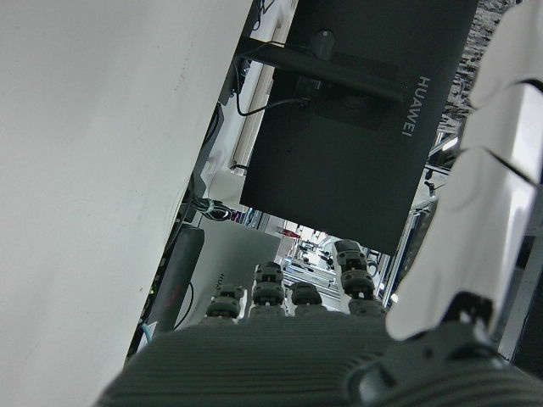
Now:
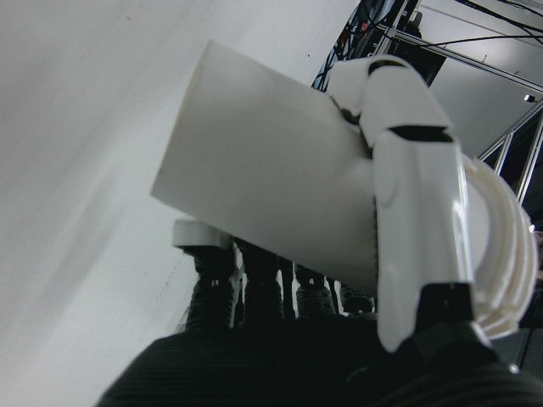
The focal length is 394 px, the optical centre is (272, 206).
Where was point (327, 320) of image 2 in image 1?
on the gripper
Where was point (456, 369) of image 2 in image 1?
on the gripper
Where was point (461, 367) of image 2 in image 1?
on the gripper
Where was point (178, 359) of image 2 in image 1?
on the gripper
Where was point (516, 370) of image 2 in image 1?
on the gripper
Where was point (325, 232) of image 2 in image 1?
out of view
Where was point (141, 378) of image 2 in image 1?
on the gripper
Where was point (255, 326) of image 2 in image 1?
on the gripper
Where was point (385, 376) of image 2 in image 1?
on the gripper
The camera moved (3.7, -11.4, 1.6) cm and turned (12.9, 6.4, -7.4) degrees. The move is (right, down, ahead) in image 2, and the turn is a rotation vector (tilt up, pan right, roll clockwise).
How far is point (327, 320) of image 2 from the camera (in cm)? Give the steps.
In image 1: it moves with the camera, so can't triangulate
Depth ≈ 10.9 cm
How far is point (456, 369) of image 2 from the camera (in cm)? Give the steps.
In image 1: it moves with the camera, so can't triangulate
Depth ≈ 7.3 cm
